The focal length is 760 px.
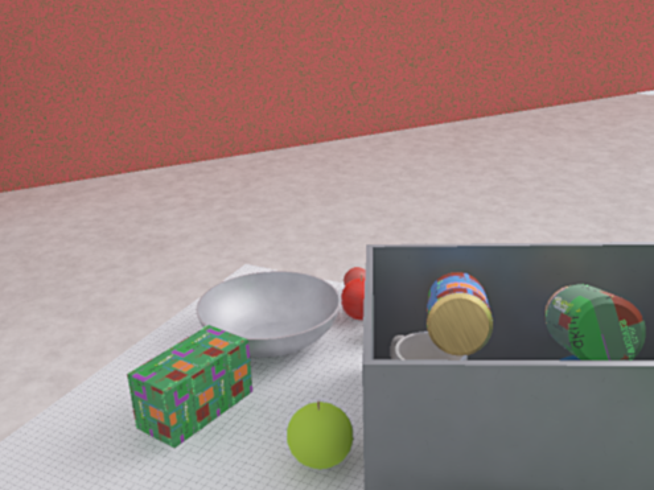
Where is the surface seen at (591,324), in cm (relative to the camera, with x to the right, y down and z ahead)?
(25.2, 7.6, 72.8)

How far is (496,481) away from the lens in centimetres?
70.0

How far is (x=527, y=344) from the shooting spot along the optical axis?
92.7cm

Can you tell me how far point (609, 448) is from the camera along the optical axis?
0.68 metres

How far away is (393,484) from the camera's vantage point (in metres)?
0.71

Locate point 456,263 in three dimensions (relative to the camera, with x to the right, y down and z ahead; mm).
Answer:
(151, 22, 890)

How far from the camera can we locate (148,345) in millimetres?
1029

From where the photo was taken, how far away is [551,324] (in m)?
0.81

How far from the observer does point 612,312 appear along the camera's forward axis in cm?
72.6

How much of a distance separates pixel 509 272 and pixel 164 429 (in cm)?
43.3

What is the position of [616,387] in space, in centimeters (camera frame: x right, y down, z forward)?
(24.7, 12.3, 65.1)

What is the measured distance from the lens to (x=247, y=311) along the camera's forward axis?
1079 mm

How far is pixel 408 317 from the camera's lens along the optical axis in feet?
3.03
